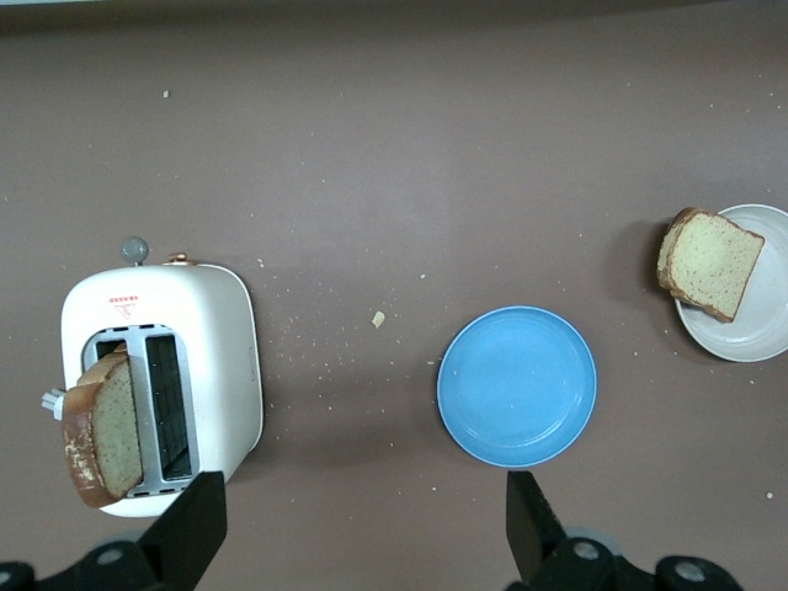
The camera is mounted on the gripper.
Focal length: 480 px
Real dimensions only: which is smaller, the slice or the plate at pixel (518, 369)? The slice.
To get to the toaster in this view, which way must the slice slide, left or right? Left.
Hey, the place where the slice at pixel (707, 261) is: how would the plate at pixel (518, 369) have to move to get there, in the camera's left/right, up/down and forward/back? 0.217 metres to the right, 0.132 metres up, 0.031 metres back.
